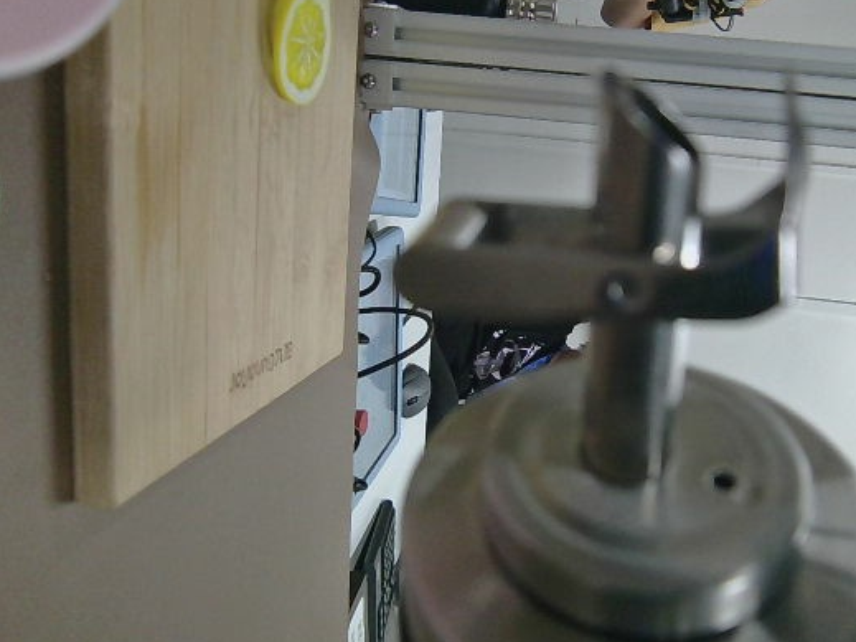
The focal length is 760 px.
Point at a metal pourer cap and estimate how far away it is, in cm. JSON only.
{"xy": [522, 5], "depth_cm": 59.7}
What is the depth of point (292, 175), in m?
0.402
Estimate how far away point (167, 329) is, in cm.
30.3
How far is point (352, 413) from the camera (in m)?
0.604
